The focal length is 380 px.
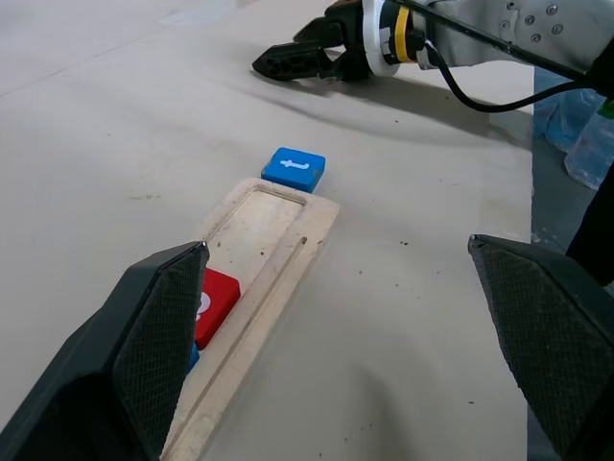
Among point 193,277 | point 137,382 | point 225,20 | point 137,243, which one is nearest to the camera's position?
point 137,382

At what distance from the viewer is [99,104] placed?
28.3cm

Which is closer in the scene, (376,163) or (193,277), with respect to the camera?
(193,277)

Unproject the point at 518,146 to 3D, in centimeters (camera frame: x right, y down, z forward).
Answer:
(15.3, -6.1, 27.2)

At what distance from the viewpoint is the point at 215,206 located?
8.33 inches

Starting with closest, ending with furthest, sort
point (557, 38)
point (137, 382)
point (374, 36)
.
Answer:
point (137, 382)
point (557, 38)
point (374, 36)

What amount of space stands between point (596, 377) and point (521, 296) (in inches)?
0.84

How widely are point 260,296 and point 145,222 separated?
0.264ft

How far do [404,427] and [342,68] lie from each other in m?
0.27

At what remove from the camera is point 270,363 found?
14.7 cm

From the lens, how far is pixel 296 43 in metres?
0.31

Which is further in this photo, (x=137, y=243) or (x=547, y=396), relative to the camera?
(x=137, y=243)

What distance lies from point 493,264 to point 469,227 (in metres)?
0.13

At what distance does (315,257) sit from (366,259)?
26mm

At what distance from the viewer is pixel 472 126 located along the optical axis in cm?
28.9

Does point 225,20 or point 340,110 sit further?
point 225,20

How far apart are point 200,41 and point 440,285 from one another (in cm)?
34.9

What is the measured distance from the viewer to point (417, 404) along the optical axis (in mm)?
138

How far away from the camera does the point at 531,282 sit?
0.08 metres

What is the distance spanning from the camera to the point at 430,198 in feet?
0.74

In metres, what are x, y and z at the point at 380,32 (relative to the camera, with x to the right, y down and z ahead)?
(0.055, -0.150, 0.284)

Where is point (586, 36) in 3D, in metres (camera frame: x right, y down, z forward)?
(0.175, -0.122, 0.234)

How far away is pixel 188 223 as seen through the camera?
0.20m
